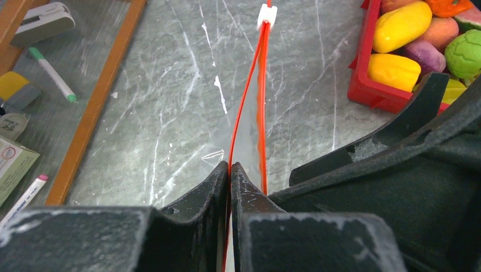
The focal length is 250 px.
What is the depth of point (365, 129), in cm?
42.3
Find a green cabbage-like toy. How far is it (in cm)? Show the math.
Pixel: (463, 49)
Edge pixels: (462, 34), (462, 78)
Span in pixels = 78 - 34 = 44 px
Actual span ~ 6.8 cm
Distance from the camera = focal length * actual span / span in pixels = 250 * 6.8 / 44 = 38.6 cm
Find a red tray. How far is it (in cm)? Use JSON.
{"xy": [368, 93], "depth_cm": 39.2}
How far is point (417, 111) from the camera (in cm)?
15.1
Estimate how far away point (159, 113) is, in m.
0.413
